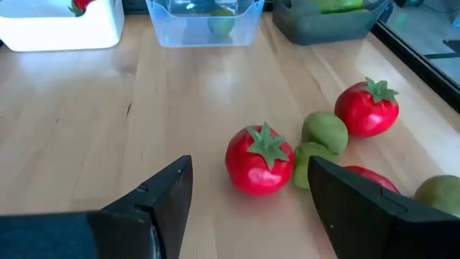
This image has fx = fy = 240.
The lateral shift required before the jaws line up with the green fruit at 325,132 is 9.7 cm right.
The approach-axis offset between the TCP and the green fruit at 325,132 is 15.2 cm.
The gripper's remaining advance to be level with the tomato at 366,108 is 16.7 cm.
Relative to my fingers, the tomato at 366,108 is on my right.
